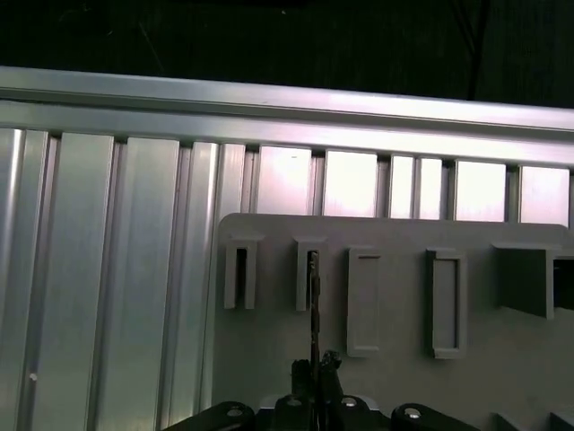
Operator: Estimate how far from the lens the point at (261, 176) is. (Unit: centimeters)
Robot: 21.0 cm
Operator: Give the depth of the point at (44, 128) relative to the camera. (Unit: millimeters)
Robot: 207 mm
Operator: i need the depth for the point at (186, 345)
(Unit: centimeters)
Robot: 20.6 cm
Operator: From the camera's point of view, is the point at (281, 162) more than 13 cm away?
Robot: yes
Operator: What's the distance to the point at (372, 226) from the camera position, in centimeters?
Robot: 20.4 cm
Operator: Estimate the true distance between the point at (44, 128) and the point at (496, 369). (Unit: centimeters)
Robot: 29.9 cm
